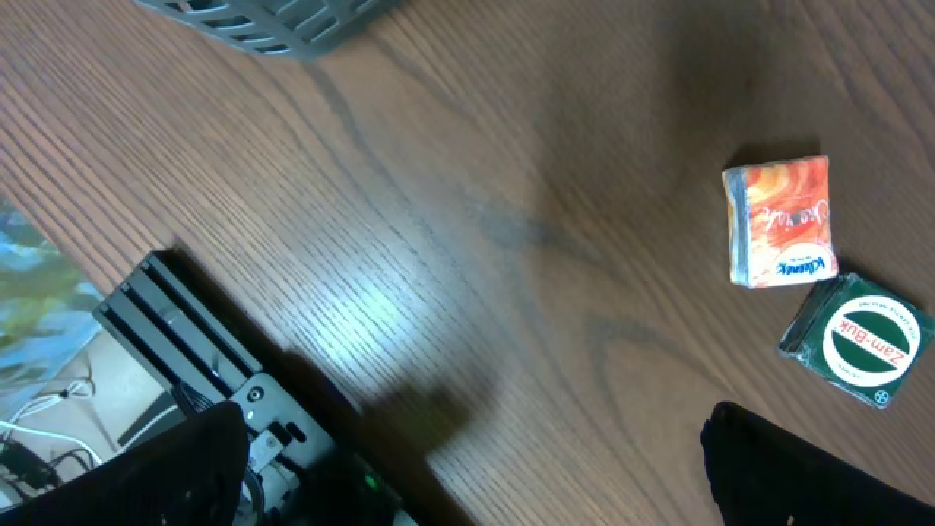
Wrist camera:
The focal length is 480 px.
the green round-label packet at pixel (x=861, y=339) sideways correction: 235 millimetres to the right
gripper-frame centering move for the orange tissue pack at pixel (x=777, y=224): 178 millimetres to the right and 27 millimetres down
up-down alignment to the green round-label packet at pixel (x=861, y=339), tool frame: 93 millimetres down
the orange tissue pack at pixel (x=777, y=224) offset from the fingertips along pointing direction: 185 millimetres
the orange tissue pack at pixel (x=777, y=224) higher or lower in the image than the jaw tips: higher
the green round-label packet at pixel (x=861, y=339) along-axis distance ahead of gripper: 163 millimetres
